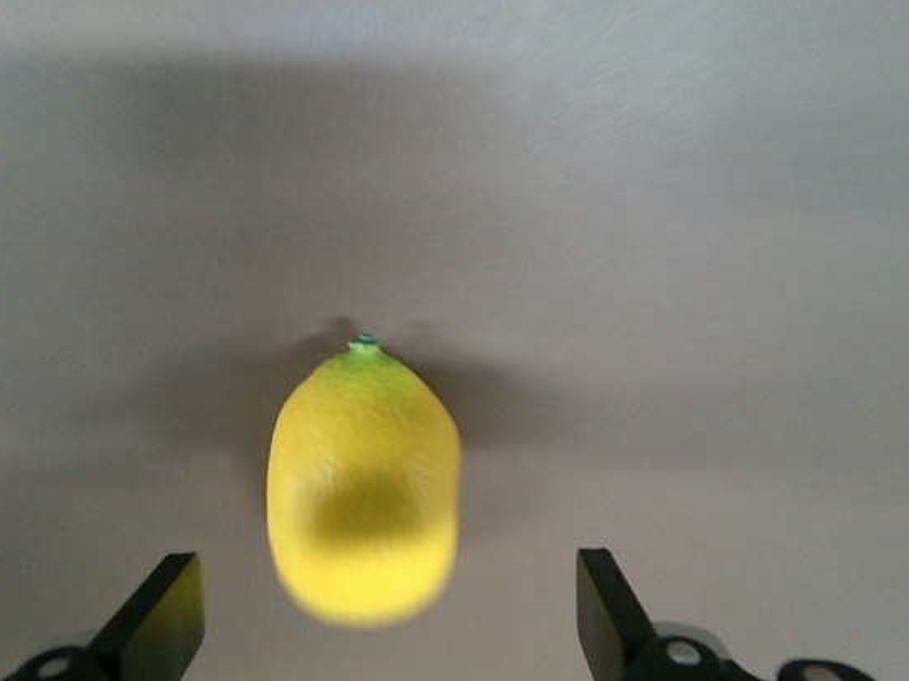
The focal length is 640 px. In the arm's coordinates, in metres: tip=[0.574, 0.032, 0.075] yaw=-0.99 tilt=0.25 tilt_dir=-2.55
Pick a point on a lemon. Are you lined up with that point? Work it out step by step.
Lemon: at (365, 482)
Going straight down, the gripper lands at: (393, 525)
Gap right in the image ≈ -0.008 m
Gap up in the image ≈ 0.012 m
Image right, in the arm's axes = (cos(yaw), sin(yaw)) = (cos(-0.99), sin(-0.99)) = (0.549, -0.836)
Image up, in the arm's axes = (-sin(yaw), cos(yaw)) = (0.836, 0.549)
Move = gap right × image right + gap up × image up = -0.008 × (0.549, -0.836) + 0.012 × (0.836, 0.549) = (0.006, 0.013) m
Target = tip + move = (0.574, 0.032) + (0.006, 0.013) = (0.580, 0.045) m
Length of the move = √(0.006² + 0.013²) = 0.014 m
Lined up (within 0.02 m)? 0.014 < 0.02, so yes
